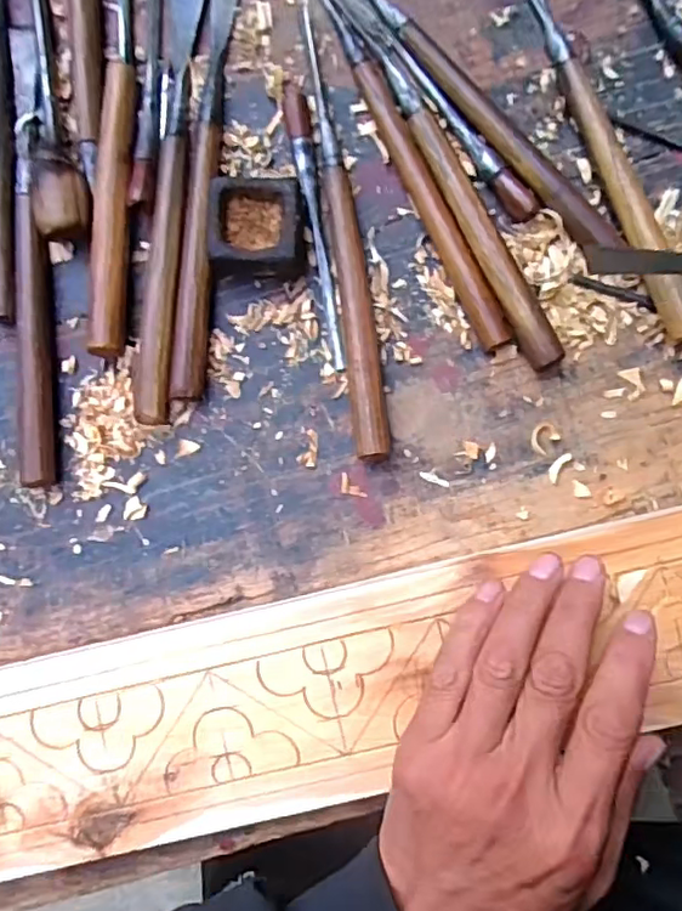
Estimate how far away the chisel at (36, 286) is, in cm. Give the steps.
Endpoints: (31, 32), (36, 486)
Real size ≈ 24.6 cm
Size in the image = √((36 - 31)² + (486 - 32)²) = 454 px
Focal length ≈ 680 px
Depth = focal length · real size / size in the image = 680 · 24.6 / 454 = 36.8 cm
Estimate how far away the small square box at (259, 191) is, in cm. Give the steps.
Endpoints: (256, 177), (256, 272)
Real size ≈ 5.0 cm
Size in the image = 272 - 177 = 95 px
Depth = focal length · real size / size in the image = 680 · 5.0 / 95 = 35.8 cm
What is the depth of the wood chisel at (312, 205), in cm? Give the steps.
Endpoints: (293, 82), (336, 371)
Real size ≈ 15.9 cm
Size in the image = √((336 - 293)² + (371 - 82)²) = 292 px
Depth = focal length · real size / size in the image = 680 · 15.9 / 292 = 37.0 cm
